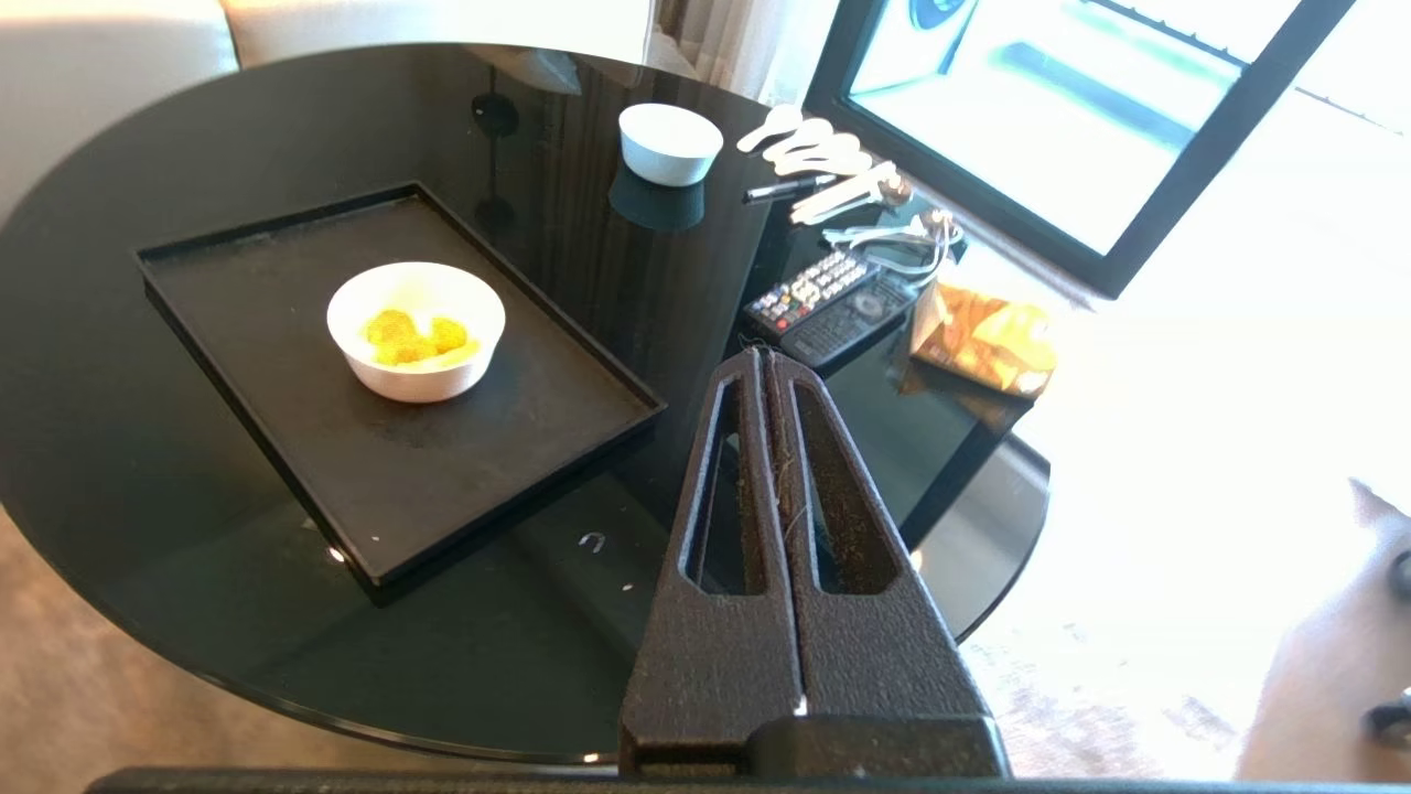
Is the breadth of the white dish @ (423, 288) smaller than 5 centimetres? Answer: no
Which of these two is further from the camera: the tray, the white dish @ (423, 288)? Answer: the white dish
Taking depth into account, what's the distance between the tray @ (404, 472) and the white dish @ (423, 288), in centimetres? A rough figure will do. Answer: ~16 centimetres
